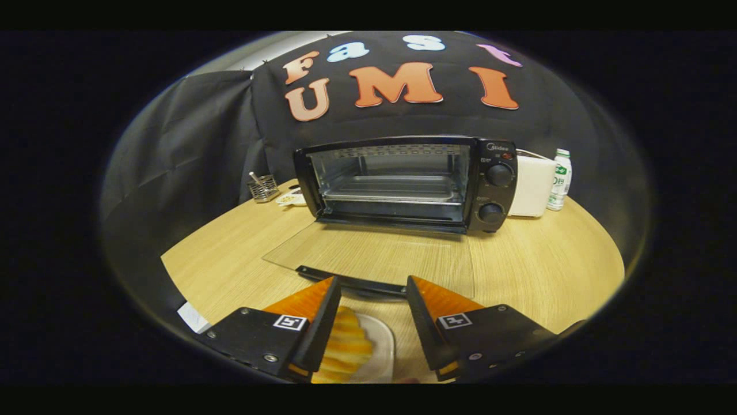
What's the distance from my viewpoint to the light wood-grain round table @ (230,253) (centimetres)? 33.0
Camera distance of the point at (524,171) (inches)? 10.0
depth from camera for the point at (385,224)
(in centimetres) 32.2
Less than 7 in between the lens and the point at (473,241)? nope
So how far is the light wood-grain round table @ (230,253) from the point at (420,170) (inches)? 20.0
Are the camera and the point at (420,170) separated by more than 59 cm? nope
